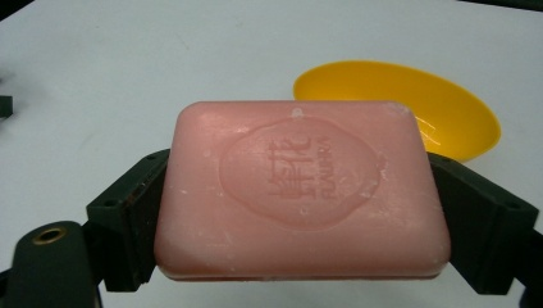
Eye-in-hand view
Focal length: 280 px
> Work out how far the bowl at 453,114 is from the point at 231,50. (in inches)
9.2 inches
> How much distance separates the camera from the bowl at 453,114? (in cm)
18.6 centimeters
